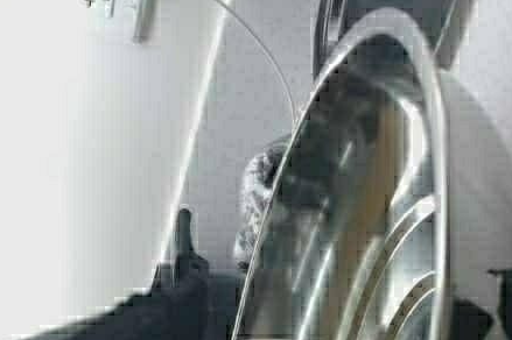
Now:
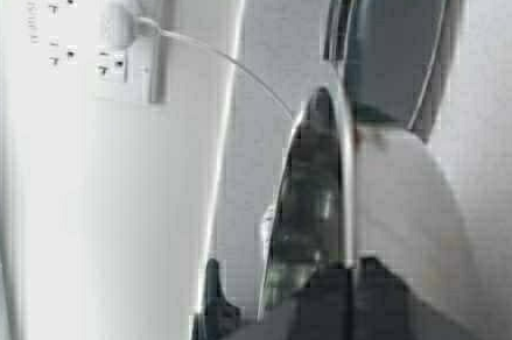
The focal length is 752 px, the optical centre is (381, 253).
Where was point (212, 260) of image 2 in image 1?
[185, 211]
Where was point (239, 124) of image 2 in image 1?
[224, 72]
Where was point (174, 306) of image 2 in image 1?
[134, 253]
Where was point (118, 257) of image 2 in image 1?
[82, 198]
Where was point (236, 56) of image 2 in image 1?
[227, 1]
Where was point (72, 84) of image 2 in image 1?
[54, 13]
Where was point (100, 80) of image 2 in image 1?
[85, 13]
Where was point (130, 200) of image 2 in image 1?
[101, 140]
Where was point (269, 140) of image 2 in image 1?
[253, 92]
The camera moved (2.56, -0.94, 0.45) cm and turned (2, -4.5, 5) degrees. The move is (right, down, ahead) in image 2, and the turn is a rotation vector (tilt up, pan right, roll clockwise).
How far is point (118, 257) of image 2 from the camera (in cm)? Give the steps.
Same point in image 1: (82, 198)
Lens distortion: small
Corrected for the turn = (82, 198) rotated by (-2, 4.5, -5) degrees = (146, 248)
Shift in x = 146 - 118 = 28 px
Pixels from centre = 146 - 381 = -235 px
Depth = (focal length * move right - pixels from centre * move ahead) / shift = (752 * 2.56 - (-235) * 0.45) / 28 = (1925.12 - (-105.75)) / 28 = 2030.87 / 28 = 72.5 cm
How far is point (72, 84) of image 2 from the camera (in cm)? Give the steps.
Same point in image 1: (54, 13)
Lens distortion: small
Corrected for the turn = (54, 13) rotated by (-2, 4.5, -5) degrees = (107, 74)
Shift in x = 107 - 72 = 35 px
Pixels from centre = 107 - 381 = -274 px
Depth = (focal length * move right - pixels from centre * move ahead) / shift = (752 * 2.56 - (-274) * 0.45) / 35 = (1925.12 - (-123.3)) / 35 = 2048.42 / 35 = 58.5 cm
